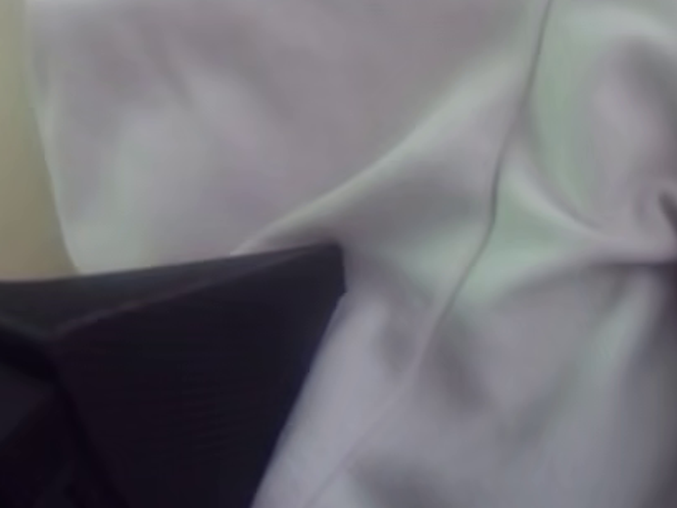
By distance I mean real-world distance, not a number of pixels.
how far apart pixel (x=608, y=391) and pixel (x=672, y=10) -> 7 cm
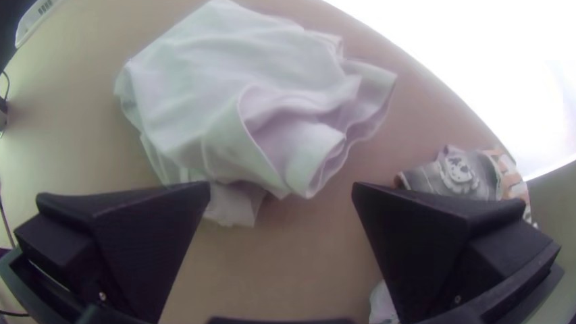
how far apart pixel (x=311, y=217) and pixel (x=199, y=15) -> 30 cm
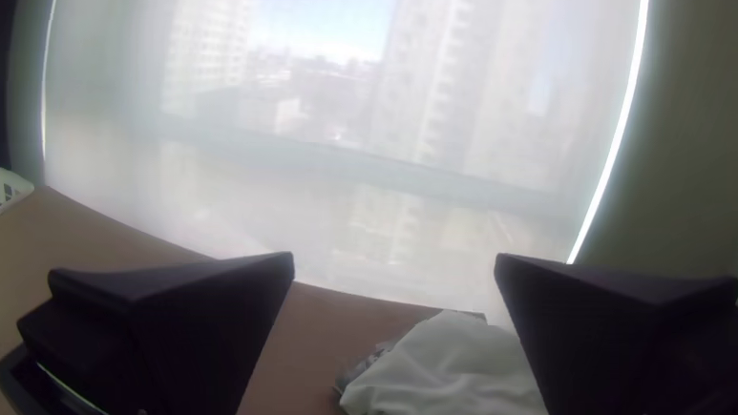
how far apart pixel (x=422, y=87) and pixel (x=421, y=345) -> 50 cm
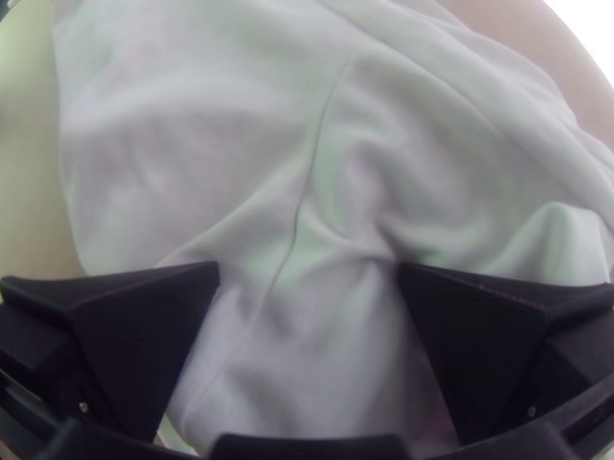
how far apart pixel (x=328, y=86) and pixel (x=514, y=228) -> 10 cm
